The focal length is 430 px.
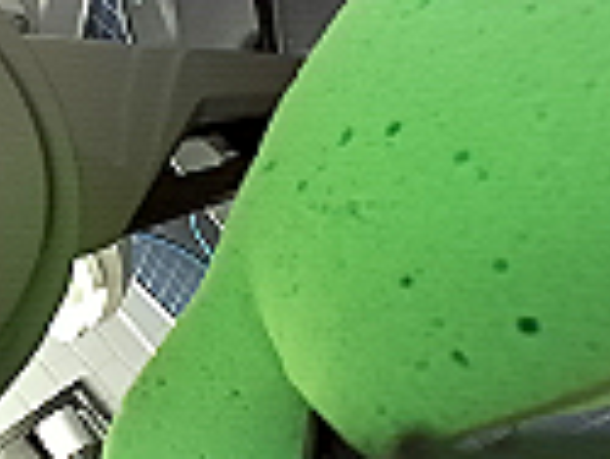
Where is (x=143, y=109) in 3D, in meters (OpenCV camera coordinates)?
(-0.065, -0.049, 0.170)

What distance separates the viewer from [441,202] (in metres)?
0.063

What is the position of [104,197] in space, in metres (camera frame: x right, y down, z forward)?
(-0.076, -0.012, 0.157)

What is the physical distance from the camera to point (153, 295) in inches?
43.44

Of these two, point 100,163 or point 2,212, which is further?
point 100,163

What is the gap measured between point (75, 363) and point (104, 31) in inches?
30.34

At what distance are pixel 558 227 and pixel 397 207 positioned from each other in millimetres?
21

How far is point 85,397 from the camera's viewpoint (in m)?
0.968

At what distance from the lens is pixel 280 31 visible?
19.70 inches

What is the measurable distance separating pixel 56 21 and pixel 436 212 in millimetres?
1108

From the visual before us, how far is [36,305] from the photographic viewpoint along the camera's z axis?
0.344 ft

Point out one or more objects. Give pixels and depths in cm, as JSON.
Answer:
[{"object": "bright green sponge", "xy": [470, 222], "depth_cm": 6.1}]

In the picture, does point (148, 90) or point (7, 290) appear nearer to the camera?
point (7, 290)

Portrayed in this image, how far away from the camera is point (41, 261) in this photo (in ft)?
0.347

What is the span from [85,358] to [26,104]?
3.529ft

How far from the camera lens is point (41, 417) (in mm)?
910

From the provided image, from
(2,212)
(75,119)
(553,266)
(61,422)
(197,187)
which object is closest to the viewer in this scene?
(553,266)

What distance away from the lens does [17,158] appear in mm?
100
